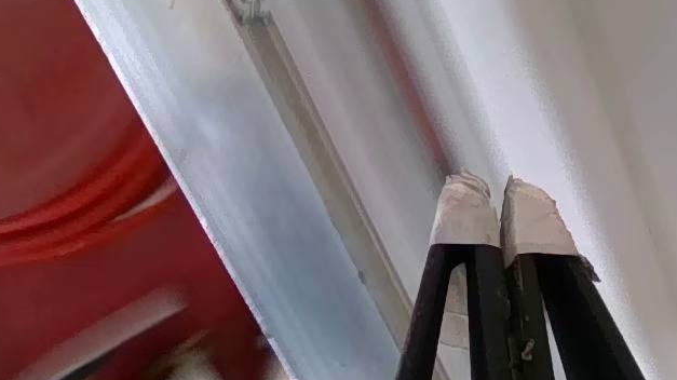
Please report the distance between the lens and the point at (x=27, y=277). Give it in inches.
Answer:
29.0
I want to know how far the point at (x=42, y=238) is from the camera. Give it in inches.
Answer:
26.7
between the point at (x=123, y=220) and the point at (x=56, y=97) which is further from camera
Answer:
point at (x=123, y=220)
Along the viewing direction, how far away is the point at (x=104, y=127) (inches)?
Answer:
24.5
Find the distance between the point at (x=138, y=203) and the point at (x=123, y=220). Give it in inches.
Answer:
0.9
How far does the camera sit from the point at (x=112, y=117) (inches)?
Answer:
24.5
